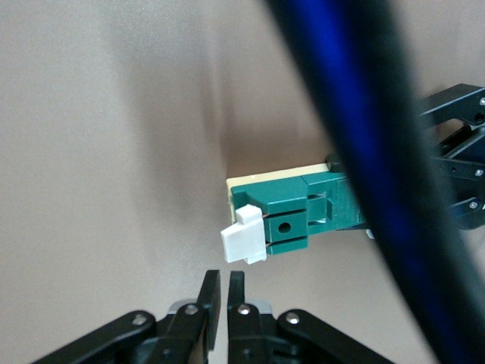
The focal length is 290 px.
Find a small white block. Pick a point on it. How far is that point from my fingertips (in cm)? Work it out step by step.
Where the fingertips would meet: at (224, 290), depth ≈ 16.4 cm
Small white block: at (243, 239), depth ≈ 18.1 cm
Forward = object depth - fingertip depth = 18.1 - 16.4 = 1.7 cm
Right of the fingertips ≈ 1.0 cm
Down from the fingertips ≈ -2.5 cm
Distance = √(forward² + right² + down²) = √(1.7² + 1.0² + (-2.5)²) = 3.2 cm
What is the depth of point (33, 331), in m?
0.244
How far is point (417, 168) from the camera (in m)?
0.187
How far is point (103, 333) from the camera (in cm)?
10.3
